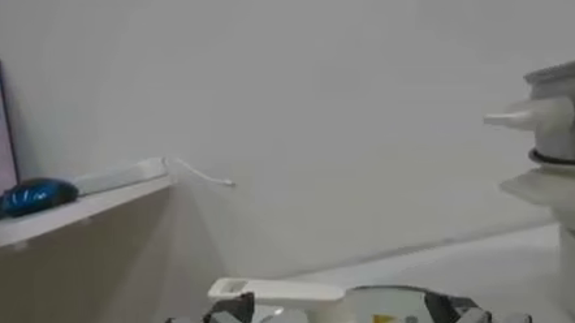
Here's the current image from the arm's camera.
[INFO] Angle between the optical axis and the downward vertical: 86°
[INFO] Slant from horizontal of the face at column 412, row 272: 0°
